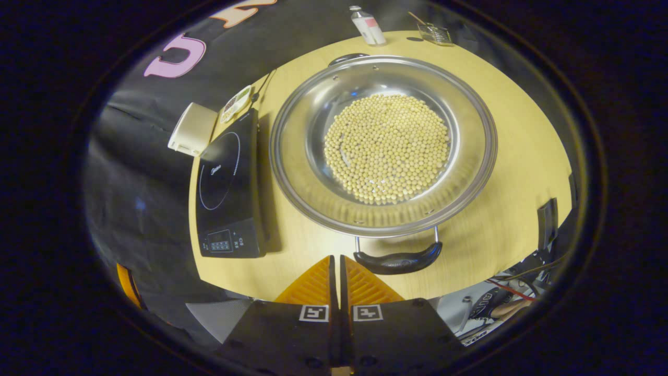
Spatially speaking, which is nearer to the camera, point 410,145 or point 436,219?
point 436,219

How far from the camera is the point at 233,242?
260 millimetres

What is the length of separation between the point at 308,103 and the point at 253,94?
0.407m

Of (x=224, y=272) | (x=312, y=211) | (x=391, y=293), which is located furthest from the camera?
(x=224, y=272)

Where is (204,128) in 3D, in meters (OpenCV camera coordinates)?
(-0.527, -0.294, 0.478)

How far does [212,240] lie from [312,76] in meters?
0.426

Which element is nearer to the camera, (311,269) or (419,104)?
(311,269)

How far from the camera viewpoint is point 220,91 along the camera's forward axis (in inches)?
16.65

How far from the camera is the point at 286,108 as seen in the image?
220mm

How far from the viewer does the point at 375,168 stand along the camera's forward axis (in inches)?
8.86

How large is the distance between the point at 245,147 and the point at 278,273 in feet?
0.933

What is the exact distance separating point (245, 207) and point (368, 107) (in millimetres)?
281

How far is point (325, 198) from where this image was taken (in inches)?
8.38

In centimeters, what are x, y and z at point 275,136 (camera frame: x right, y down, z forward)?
(-8.5, -9.1, 21.7)

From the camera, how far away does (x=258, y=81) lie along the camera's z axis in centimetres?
47.6

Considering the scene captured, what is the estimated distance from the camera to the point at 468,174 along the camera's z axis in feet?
0.468

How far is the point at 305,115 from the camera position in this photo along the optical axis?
0.241 metres

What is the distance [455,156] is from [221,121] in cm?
70.9

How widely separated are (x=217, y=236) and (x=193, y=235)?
13.46 inches

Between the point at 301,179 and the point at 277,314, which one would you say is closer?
the point at 277,314

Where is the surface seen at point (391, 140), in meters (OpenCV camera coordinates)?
(0.081, -0.084, 0.220)

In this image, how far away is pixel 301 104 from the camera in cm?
22.8

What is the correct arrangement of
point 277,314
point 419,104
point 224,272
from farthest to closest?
1. point 224,272
2. point 419,104
3. point 277,314
